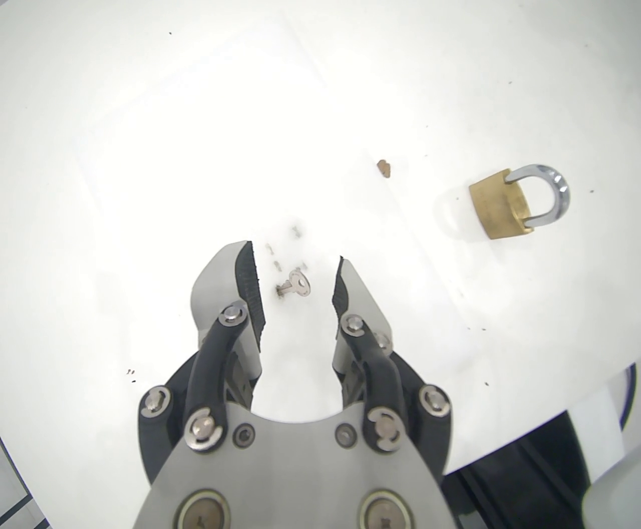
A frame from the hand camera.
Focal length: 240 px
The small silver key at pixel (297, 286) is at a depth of 6.9in.
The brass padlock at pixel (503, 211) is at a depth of 6.1in.
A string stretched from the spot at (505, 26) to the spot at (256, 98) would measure 8.8in.
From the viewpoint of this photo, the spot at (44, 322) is 7.5in away.
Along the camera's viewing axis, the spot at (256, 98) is 7.2in out.
